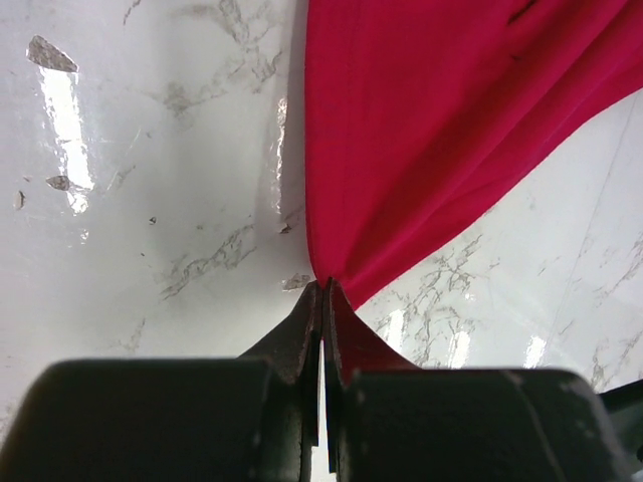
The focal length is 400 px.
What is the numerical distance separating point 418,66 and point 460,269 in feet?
0.318

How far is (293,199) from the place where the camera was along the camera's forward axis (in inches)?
5.63

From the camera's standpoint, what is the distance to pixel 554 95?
0.527ft

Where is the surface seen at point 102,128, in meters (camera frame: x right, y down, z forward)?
(-0.064, -0.033, 0.112)

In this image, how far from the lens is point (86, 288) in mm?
128

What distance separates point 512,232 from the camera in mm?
193

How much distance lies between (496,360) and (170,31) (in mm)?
231

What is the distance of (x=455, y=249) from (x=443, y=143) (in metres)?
0.054

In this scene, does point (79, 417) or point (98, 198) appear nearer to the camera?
point (79, 417)

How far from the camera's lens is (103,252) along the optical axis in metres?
0.126

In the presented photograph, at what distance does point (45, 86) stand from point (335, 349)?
0.334 ft

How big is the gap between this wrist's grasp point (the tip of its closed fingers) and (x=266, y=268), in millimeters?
23

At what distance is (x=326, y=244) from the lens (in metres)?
0.151

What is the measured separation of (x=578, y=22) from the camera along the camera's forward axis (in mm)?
149

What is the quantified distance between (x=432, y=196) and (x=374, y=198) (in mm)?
24

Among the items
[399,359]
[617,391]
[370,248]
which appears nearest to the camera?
[399,359]

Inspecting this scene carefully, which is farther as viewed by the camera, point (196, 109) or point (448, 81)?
point (448, 81)

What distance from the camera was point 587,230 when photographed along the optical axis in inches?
8.47

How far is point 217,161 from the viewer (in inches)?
5.02

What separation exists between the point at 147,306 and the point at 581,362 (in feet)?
0.934

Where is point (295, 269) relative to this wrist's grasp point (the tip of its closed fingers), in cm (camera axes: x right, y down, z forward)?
(-1.1, -0.8, 0.6)

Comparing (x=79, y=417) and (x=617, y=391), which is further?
(x=617, y=391)

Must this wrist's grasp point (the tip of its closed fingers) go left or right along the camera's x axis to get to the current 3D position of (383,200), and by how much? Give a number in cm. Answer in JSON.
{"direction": "right", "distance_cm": 2.4}

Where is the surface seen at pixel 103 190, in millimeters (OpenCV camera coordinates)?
(-68, -16, 118)

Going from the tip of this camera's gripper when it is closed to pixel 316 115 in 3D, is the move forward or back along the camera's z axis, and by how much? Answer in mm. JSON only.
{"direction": "back", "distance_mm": 18}

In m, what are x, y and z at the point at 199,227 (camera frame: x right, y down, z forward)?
(-0.044, -0.005, 0.134)

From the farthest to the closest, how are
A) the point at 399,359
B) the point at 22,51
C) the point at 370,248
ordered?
the point at 370,248 → the point at 22,51 → the point at 399,359
